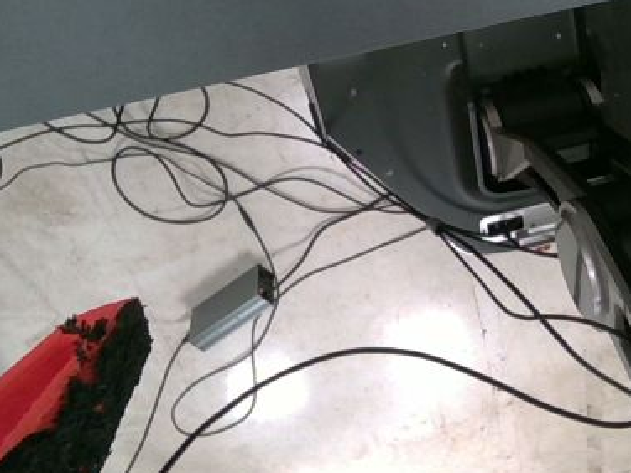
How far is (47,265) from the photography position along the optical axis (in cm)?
145.5

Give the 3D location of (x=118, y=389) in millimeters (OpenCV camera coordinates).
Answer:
(-25, 20, 93)

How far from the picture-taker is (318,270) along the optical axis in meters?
1.492

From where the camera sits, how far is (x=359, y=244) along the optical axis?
1.449 m

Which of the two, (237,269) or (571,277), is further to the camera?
(237,269)

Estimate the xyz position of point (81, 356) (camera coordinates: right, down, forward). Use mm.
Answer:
(-28, 14, 86)

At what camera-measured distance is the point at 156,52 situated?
0.264 meters

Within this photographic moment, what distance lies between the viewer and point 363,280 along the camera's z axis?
4.984 feet

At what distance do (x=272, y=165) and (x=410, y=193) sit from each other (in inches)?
14.28

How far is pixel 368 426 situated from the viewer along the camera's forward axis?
1.808 metres

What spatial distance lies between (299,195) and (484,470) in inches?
44.48

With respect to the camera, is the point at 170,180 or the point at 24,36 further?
the point at 170,180

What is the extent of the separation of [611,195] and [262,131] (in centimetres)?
81.9

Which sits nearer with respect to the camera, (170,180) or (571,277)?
(571,277)

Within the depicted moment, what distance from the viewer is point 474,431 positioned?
186.2cm

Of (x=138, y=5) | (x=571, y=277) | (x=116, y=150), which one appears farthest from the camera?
(x=116, y=150)

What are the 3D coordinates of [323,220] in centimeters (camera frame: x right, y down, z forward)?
(1.9, -3.5, 141.2)

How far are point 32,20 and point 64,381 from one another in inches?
8.30

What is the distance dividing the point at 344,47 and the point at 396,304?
4.404 ft

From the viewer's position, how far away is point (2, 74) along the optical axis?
0.267 m

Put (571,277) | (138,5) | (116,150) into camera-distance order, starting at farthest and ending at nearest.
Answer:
(116,150) → (571,277) → (138,5)

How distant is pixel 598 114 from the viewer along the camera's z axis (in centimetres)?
86.2

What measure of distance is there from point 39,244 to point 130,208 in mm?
203
